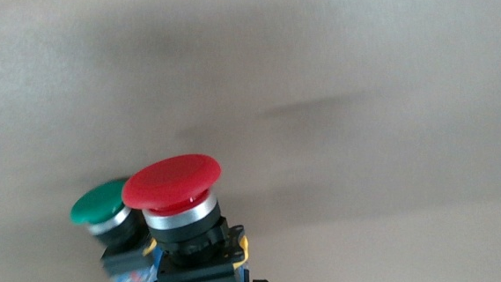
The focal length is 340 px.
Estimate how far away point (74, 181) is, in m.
0.231
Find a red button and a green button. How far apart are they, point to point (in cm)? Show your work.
Red button: pixel (174, 184), depth: about 13.2 cm
Green button: pixel (100, 203), depth: about 20.9 cm
Offset across the image: about 6.0 cm
Depth offset = 20.9 - 13.2 = 7.7 cm
Straight-line distance = sqrt(offset across the image^2 + depth offset^2) = sqrt(6.0^2 + 7.7^2) = 9.8 cm
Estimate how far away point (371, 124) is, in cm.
19.1
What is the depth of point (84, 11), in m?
0.181
